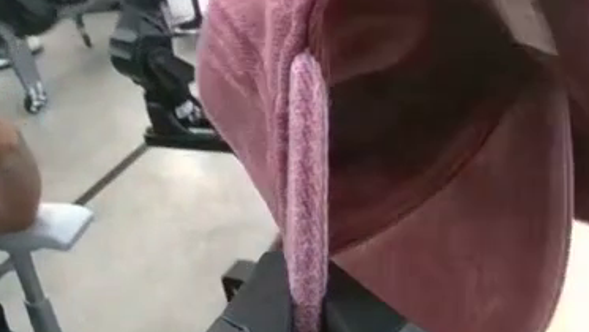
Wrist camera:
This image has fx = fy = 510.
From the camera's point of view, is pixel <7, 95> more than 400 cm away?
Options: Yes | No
No
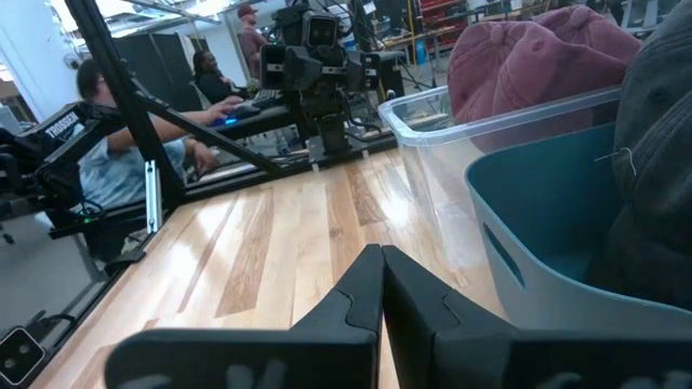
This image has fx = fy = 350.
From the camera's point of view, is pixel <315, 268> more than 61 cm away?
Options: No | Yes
No
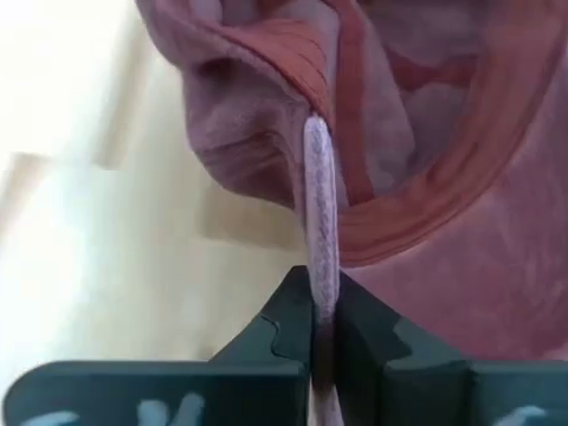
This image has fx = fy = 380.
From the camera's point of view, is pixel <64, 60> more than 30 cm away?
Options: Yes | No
No
